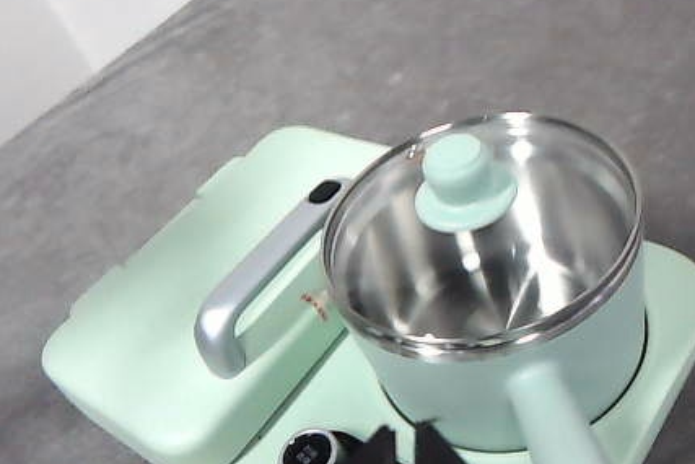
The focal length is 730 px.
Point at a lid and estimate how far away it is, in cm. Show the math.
Position in the image: (492, 230)
Edge pixels: (325, 272), (639, 197)
Apparent size = √((639 - 325)² + (272 - 197)²) = 323 px
Physical size ≈ 15.1 cm
Distance = focal length · physical size / apparent size = 730 · 15.1 / 323 = 34.1 cm
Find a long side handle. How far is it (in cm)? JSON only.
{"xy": [217, 339], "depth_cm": 39.6}
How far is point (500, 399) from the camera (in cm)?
33.1
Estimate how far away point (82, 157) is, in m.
0.804
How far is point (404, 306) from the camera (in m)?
0.356
